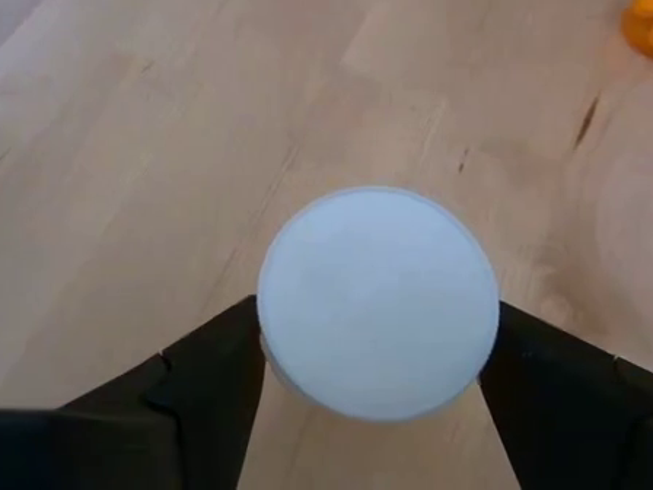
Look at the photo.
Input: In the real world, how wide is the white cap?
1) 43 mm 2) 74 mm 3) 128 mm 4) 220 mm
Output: 1
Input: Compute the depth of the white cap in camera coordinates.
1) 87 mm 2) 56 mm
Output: 1
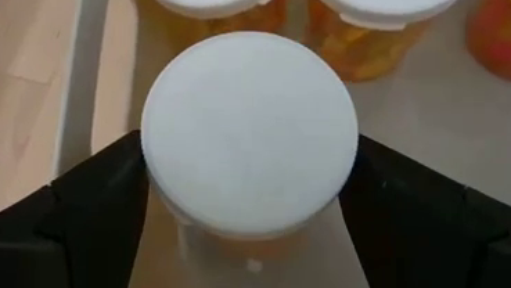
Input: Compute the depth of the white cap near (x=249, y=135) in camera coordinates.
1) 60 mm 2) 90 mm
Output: 2
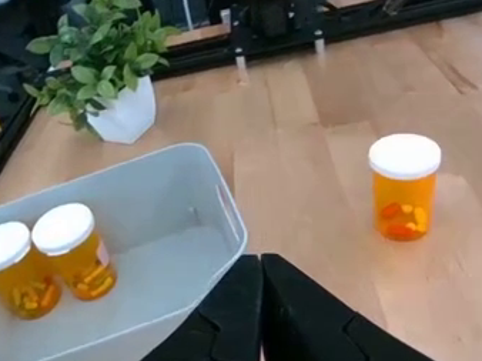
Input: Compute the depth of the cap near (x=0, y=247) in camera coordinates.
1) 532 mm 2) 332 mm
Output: 2
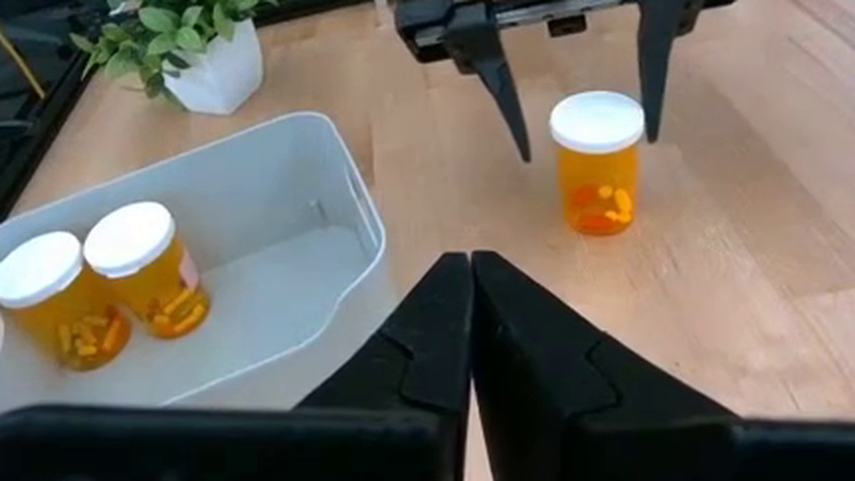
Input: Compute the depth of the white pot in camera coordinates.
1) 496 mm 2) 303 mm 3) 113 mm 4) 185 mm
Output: 1
